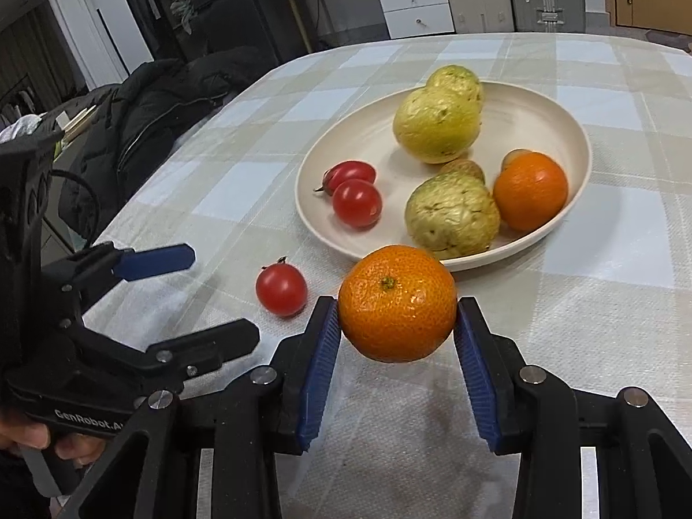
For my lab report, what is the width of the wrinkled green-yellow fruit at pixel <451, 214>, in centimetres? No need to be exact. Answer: 4 centimetres.
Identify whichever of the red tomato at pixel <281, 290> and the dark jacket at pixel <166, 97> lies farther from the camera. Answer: The dark jacket.
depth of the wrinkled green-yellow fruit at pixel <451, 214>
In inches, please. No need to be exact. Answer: 6 inches.
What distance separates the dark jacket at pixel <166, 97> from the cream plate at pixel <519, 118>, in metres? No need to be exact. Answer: 0.80 metres.
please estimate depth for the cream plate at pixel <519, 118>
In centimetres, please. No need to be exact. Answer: 26 centimetres.
